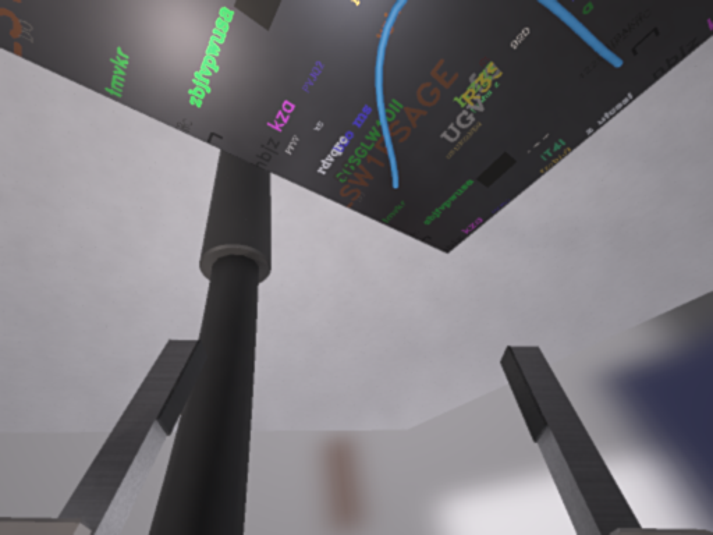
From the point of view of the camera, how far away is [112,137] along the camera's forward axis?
46.02 inches

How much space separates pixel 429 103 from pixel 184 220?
1.481 m

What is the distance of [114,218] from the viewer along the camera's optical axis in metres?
1.429

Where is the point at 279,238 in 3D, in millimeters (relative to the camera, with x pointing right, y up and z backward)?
(-410, 152, -1695)

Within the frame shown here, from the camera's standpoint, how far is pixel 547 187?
174.1 cm

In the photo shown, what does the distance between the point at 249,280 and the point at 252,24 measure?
0.252m

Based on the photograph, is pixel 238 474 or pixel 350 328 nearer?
pixel 238 474

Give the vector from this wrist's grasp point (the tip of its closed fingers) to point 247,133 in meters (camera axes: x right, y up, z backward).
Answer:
(-0.104, 0.159, -0.195)

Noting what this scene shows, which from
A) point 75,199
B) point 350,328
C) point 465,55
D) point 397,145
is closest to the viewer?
point 465,55

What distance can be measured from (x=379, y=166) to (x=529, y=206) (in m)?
1.780

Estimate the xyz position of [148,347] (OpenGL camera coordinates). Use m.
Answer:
(-1.489, -0.573, -2.283)

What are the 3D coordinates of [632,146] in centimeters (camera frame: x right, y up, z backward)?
(140.7, 61.3, -162.5)

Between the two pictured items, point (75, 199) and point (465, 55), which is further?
point (75, 199)

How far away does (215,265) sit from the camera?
1.304ft

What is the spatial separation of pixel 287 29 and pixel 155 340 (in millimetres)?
2495

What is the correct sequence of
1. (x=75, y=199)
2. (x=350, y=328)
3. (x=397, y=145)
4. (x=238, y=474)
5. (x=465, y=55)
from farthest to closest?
(x=350, y=328)
(x=75, y=199)
(x=397, y=145)
(x=465, y=55)
(x=238, y=474)

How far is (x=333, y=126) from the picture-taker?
0.317 m

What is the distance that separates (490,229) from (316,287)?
114.0 centimetres

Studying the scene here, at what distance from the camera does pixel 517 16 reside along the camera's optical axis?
0.890 ft

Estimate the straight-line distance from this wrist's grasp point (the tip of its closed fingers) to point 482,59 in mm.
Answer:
308

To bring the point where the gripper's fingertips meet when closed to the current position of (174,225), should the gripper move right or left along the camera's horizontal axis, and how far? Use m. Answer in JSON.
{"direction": "left", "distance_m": 0.860}

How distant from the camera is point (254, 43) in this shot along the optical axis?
255 millimetres

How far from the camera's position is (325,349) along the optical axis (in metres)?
2.776

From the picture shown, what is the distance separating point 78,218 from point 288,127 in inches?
62.42

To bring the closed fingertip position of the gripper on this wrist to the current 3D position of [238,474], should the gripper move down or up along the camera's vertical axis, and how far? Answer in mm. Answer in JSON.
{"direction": "down", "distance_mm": 120}

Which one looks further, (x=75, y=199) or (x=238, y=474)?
(x=75, y=199)

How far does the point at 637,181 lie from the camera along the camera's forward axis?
1.828 metres
